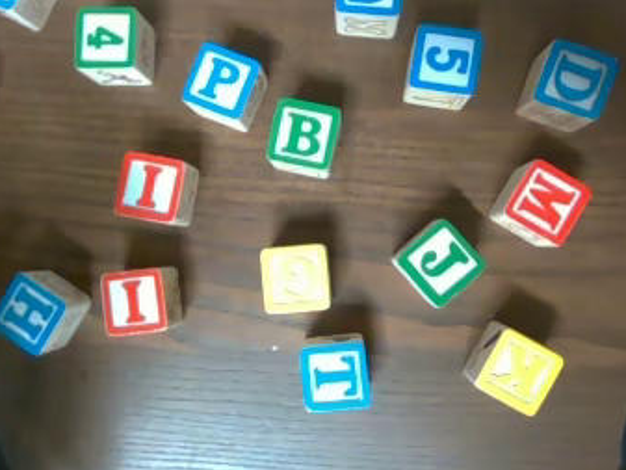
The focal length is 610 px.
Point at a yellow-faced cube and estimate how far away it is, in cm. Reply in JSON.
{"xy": [296, 288], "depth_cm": 27.9}
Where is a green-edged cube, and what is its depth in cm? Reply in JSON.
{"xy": [305, 130], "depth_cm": 27.9}
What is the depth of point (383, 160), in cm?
30.6
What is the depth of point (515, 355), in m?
0.27
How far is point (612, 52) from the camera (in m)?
0.30
